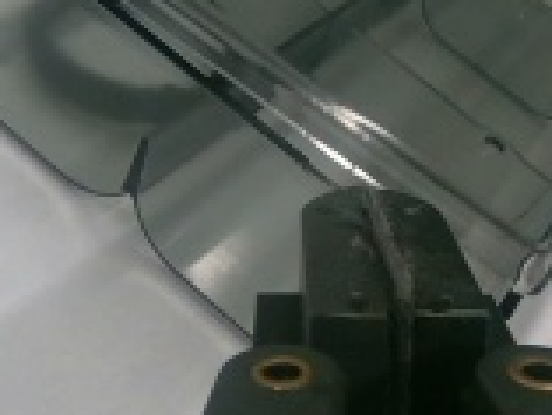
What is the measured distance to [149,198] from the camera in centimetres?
14.0

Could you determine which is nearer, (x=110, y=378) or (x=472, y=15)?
(x=110, y=378)

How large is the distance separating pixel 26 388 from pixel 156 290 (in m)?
0.03

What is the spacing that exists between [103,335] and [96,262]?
1.5 cm

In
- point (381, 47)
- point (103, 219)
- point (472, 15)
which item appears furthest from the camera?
point (472, 15)

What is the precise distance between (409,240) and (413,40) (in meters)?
0.14

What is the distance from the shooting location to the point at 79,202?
0.492ft

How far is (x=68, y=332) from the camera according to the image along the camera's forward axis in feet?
0.43

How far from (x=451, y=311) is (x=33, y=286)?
0.278 feet

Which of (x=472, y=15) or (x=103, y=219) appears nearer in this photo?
(x=103, y=219)

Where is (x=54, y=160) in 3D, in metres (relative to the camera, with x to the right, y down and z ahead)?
(-0.043, -0.009, 0.150)

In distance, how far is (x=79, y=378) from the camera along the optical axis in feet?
0.42

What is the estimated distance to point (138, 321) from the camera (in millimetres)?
138

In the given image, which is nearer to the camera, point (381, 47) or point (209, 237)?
point (209, 237)

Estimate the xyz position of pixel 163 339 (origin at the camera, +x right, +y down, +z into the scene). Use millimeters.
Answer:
(-20, 24, 138)

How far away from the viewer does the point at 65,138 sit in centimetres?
14.5

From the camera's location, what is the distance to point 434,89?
20.6cm

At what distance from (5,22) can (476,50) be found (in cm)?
13.8

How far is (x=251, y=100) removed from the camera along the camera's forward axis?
110 millimetres

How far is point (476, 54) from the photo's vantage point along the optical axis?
223mm

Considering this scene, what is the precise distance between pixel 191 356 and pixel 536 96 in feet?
0.44

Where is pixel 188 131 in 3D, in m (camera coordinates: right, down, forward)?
(-0.014, -0.012, 0.124)

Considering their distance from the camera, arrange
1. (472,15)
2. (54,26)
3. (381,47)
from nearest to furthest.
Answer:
1. (54,26)
2. (381,47)
3. (472,15)
